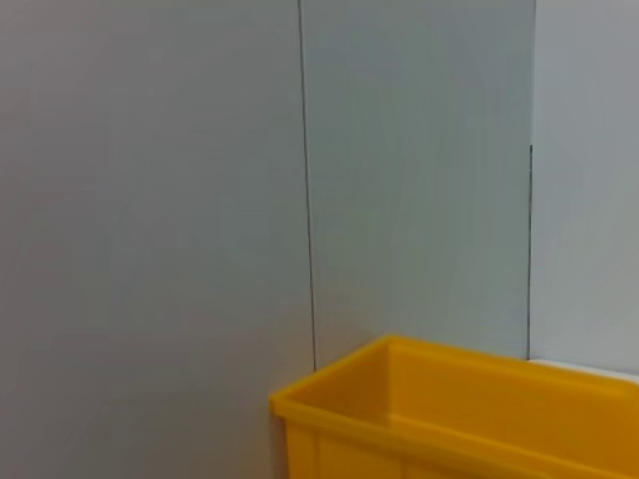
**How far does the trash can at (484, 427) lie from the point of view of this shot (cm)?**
About 52.5 centimetres

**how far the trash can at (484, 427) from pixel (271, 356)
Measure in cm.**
About 16.8 centimetres

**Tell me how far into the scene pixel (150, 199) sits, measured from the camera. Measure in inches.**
About 14.6 inches

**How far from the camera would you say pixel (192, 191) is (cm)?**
About 39.4 centimetres

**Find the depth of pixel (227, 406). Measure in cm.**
About 43.4 centimetres

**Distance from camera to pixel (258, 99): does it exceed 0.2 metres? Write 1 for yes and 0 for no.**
1

